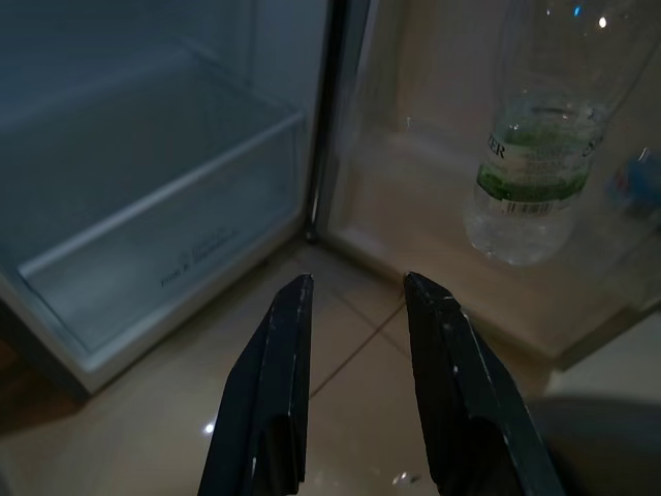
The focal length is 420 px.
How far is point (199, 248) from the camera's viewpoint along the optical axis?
69.5 centimetres

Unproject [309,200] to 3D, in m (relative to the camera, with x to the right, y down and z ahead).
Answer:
(-0.051, -0.091, 0.852)

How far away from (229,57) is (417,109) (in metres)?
0.332

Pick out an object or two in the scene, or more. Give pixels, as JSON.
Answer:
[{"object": "bottle", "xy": [532, 175]}]

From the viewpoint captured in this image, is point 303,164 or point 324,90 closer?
point 324,90

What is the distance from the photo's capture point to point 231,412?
0.223 ft

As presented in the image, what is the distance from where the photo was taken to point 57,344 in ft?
1.748

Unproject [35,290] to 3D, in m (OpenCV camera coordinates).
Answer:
(-0.333, 0.050, 0.466)

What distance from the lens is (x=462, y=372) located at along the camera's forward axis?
0.072m

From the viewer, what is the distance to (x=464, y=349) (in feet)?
0.251

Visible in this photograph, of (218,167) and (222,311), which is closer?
(218,167)

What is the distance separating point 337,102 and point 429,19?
0.541 ft

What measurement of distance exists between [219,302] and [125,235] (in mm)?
309

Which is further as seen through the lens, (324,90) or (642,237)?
(324,90)

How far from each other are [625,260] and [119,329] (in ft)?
2.225

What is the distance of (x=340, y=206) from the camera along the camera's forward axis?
798 millimetres

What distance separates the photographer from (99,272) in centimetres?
53.9

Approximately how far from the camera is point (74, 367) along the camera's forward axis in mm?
584
